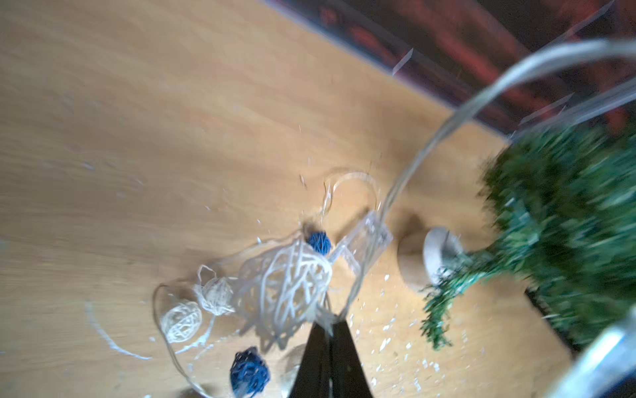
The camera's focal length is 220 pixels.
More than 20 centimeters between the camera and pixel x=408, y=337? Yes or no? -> yes
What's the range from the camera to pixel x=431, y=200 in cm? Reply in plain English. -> Estimated at 42.5 centimeters.
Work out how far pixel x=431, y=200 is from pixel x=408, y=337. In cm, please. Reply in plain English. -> Around 22.8 centimeters, point to point.
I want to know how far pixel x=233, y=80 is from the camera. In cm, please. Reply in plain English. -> Maybe 29.0 centimeters.
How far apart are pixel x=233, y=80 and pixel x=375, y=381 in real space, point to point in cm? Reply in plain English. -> Roughly 40.3 centimeters.
